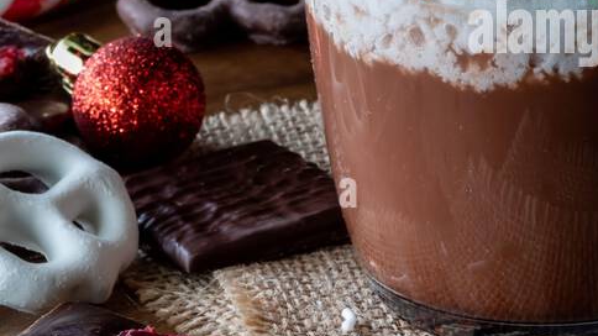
Estimate how far the spot at (x=498, y=38) lies from the dark chocolate piece at (x=236, y=206) in the physical scene. I need it in centimetres.
9.2

Report the depth value at the dark chocolate piece at (x=236, y=206). I need it in centimetres.
57.5

Where along the depth axis is the hot chocolate, counting from the camera (centimetres)?
50.4

From the camera, how far is the spot at (x=172, y=90) (centimetres)?
58.8

What's the distance from my viewpoint to the spot at (x=434, y=120) (centimetres)?
51.6

Estimate depth: the spot at (x=498, y=38). I need it in centimetres.
50.3

Can you tell how far the spot at (x=169, y=4) is from the camera (centimetres)?
65.9

